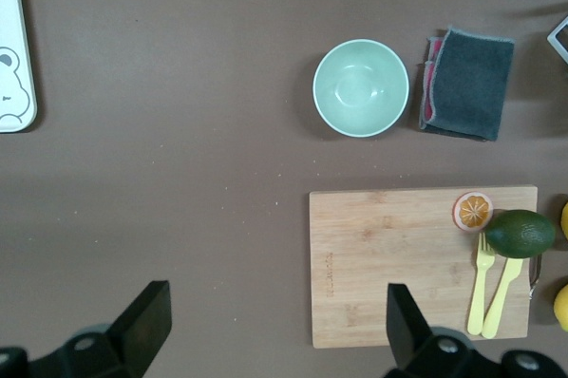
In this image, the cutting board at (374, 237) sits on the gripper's right.
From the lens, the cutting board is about 523 mm away.
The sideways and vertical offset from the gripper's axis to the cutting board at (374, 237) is 111 mm right and 95 mm down.
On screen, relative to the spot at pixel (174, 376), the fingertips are higher.
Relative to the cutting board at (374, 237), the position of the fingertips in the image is lower.
